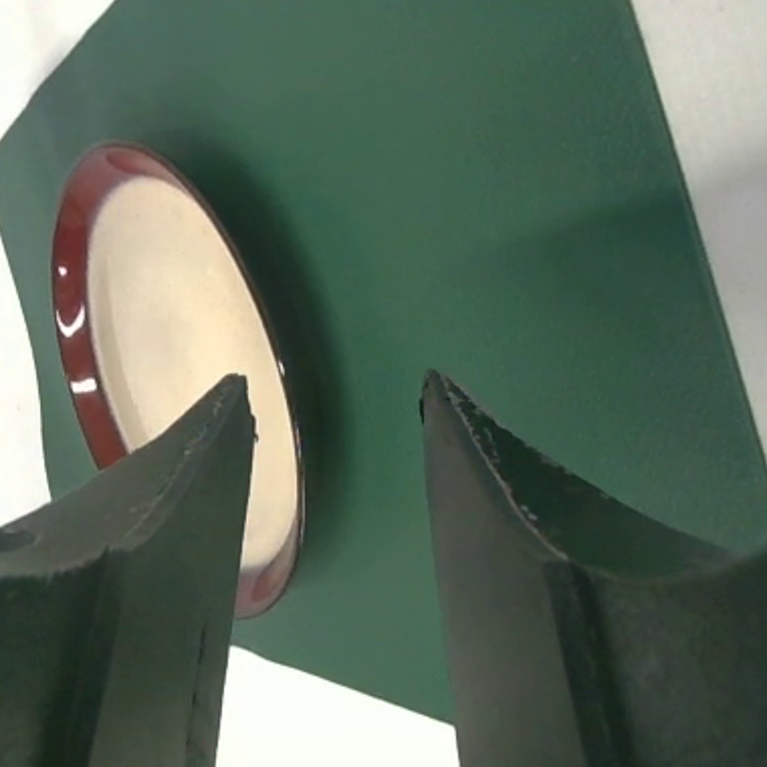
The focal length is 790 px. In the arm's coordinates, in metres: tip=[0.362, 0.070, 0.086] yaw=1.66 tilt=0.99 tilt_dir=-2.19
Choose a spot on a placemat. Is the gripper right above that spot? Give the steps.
Placemat: pixel (380, 45)
Where the gripper would land: (563, 310)
Gap right in the image ≈ -0.065 m
Gap up in the image ≈ 0.063 m
Image right, in the arm's axes = (cos(yaw), sin(yaw)) = (cos(1.66), sin(1.66)) = (-0.089, 0.996)
Image up, in the arm's axes = (-sin(yaw), cos(yaw)) = (-0.996, -0.089)
Move = gap right · image right + gap up · image up = -0.065 · (-0.089, 0.996) + 0.063 · (-0.996, -0.089) = (-0.057, -0.070) m
Target = tip + move = (0.362, 0.070) + (-0.057, -0.070) = (0.305, 0.000) m
Distance to move = √((-0.057)² + (-0.070)²) = 0.090 m
Lined up (within 0.02 m)? 0.090 ≥ 0.02, so no
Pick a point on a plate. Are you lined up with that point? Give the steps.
Plate: pixel (156, 305)
Where the gripper would land: (563, 310)
Gap right in the image ≈ -0.195 m
Gap up in the image ≈ -0.044 m
Image right, in the arm's axes = (cos(yaw), sin(yaw)) = (cos(1.66), sin(1.66)) = (-0.089, 0.996)
Image up, in the arm's axes = (-sin(yaw), cos(yaw)) = (-0.996, -0.089)
Move = gap right · image right + gap up · image up = -0.195 · (-0.089, 0.996) + (-0.044) · (-0.996, -0.089) = (0.061, -0.190) m
Target = tip + move = (0.362, 0.070) + (0.061, -0.190) = (0.423, -0.120) m
Distance to move = √(0.061² + (-0.190)²) = 0.200 m
Lined up (within 0.02 m)? 0.200 ≥ 0.02, so no
